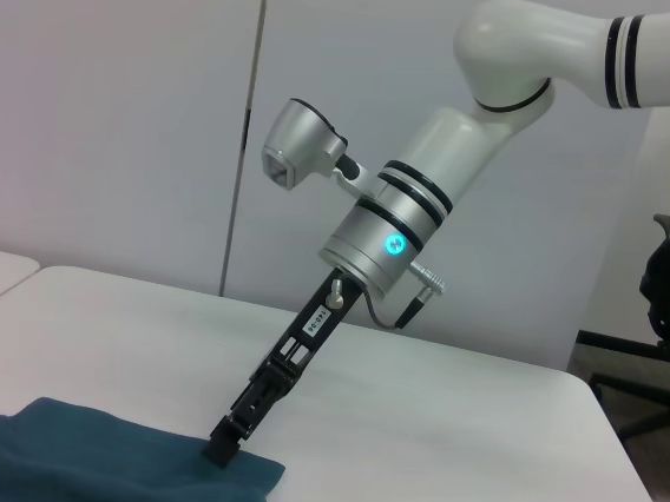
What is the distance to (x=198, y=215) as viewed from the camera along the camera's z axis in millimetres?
751

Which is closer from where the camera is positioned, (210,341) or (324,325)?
(324,325)

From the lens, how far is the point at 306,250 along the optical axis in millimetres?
754

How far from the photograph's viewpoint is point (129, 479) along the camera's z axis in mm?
446

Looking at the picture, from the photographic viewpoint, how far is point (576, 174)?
0.713m

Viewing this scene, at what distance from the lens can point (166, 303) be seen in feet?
2.372

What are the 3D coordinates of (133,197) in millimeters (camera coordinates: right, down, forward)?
(-211, -56, 750)

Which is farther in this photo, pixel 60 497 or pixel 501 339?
pixel 501 339

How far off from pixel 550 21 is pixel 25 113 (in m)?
0.532

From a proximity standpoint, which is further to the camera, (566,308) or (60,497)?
(566,308)

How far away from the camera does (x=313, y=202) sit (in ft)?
2.417

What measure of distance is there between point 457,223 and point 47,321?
40.3 cm

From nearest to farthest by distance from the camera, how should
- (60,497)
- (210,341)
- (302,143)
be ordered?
(60,497) < (302,143) < (210,341)

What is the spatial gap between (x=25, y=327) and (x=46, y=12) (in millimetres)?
308

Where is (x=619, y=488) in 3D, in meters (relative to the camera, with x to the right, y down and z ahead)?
(0.217, 0.182, 0.558)

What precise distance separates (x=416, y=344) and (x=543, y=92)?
340 mm

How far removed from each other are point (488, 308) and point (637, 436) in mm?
1713

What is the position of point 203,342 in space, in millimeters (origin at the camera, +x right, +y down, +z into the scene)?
(-121, 84, 656)

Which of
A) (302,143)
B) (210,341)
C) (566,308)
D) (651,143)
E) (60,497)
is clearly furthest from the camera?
(651,143)

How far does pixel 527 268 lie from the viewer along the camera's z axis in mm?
746

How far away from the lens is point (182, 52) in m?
0.700

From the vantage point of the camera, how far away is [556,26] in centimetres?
43.4

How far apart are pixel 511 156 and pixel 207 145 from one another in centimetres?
30.1
